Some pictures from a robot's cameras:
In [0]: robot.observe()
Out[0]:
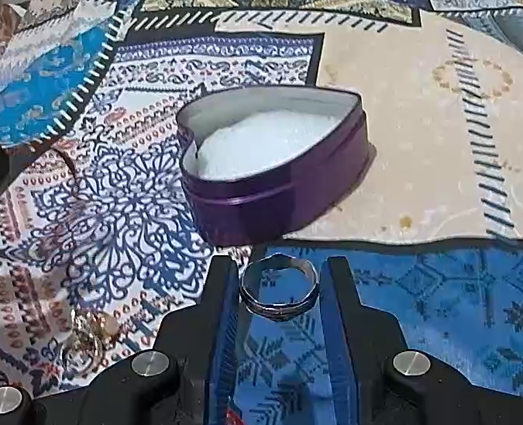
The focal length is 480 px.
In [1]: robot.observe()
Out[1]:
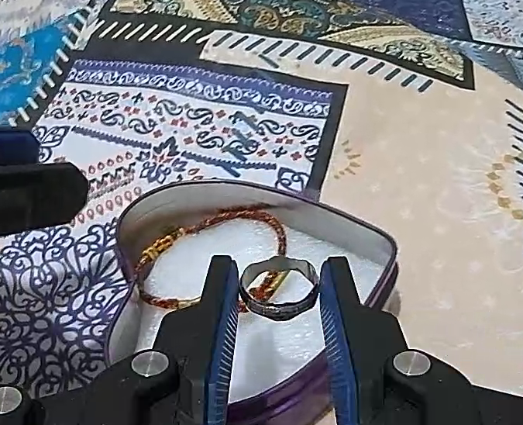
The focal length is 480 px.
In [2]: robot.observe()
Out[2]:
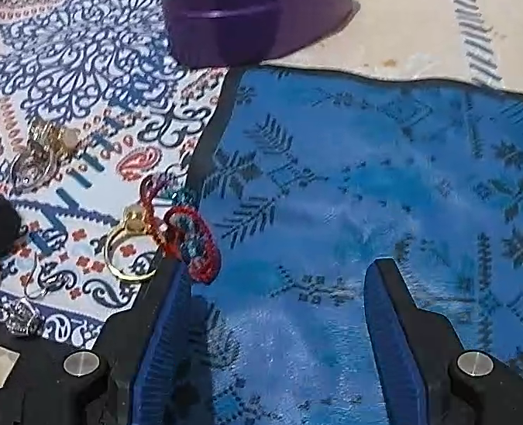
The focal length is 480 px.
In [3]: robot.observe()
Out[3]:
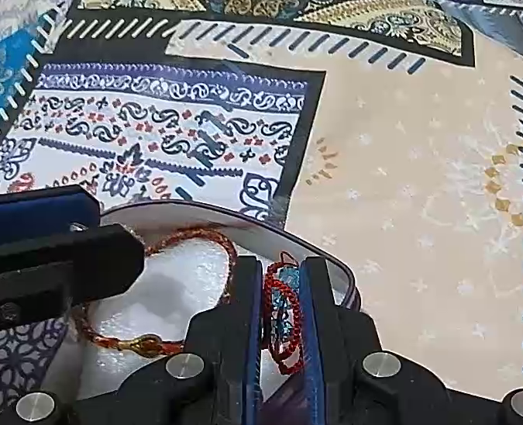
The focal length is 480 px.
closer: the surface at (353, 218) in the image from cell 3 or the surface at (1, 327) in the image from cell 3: surface at (1, 327) in the image from cell 3
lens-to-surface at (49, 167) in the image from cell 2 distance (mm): 168
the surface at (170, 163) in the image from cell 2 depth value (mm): 165
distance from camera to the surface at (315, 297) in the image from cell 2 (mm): 130
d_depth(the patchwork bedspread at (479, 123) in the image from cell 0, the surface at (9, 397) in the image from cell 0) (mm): 176
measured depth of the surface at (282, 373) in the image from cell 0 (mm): 165
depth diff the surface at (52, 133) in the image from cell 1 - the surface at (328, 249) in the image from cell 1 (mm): 76
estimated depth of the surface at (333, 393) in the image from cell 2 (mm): 114
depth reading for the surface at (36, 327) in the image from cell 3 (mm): 129
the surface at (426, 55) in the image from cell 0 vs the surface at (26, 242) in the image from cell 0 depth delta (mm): 73
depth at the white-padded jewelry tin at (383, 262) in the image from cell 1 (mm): 157
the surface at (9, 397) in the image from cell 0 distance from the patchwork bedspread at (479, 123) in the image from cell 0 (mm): 254
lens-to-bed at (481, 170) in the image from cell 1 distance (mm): 213
